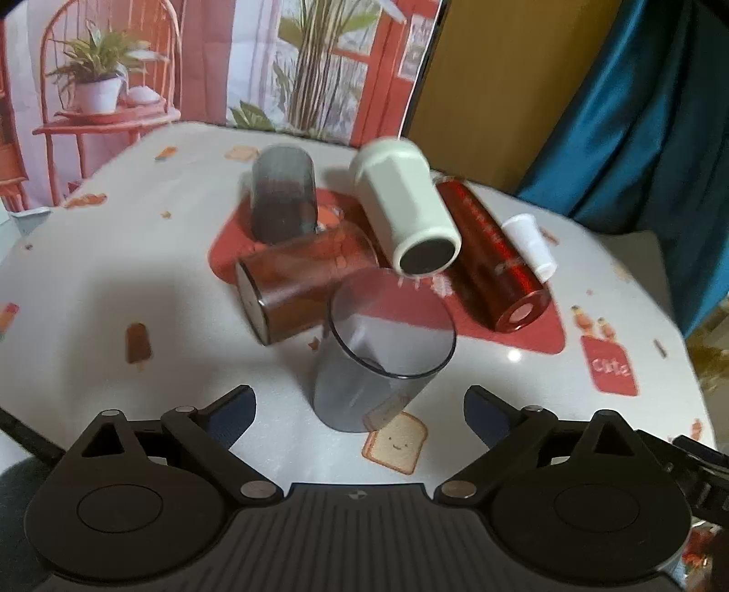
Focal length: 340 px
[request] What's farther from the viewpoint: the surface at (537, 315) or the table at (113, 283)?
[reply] the surface at (537, 315)
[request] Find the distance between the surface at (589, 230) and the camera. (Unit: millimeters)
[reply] 511 millimeters
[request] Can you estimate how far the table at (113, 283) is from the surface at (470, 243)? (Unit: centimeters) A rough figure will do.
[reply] 34 centimeters
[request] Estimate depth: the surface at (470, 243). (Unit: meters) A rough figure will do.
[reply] 0.31 meters
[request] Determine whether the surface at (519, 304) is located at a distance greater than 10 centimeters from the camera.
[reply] yes
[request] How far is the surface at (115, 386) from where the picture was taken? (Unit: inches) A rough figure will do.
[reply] 8 inches
